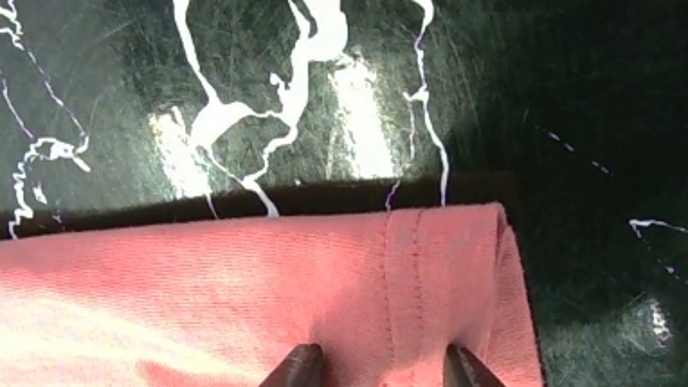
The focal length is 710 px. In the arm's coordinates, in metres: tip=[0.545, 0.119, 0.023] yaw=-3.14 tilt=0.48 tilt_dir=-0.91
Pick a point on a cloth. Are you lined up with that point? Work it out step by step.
Cloth: at (51, 360)
Spot straight below the gripper: (380, 360)
Offset right in the image: about -0.091 m
Offset up in the image: about -0.021 m
Image right, in the arm's axes = (cos(yaw), sin(yaw)) = (cos(-3.14), sin(-3.14)) = (-1.000, -0.002)
Image up, in the arm's axes = (-sin(yaw), cos(yaw)) = (0.002, -1.000)
Move = offset right * image right + offset up * image up = -0.091 * (-1.000, -0.002) + (-0.021) * (0.002, -1.000) = (0.091, 0.021) m
New position = tip + move = (0.545, 0.119) + (0.091, 0.021) = (0.636, 0.140) m
Length of the move = sqrt(0.091^2 + 0.021^2) = 0.093 m
Lined up (within 0.02 m)? 0.093 >= 0.02, so no
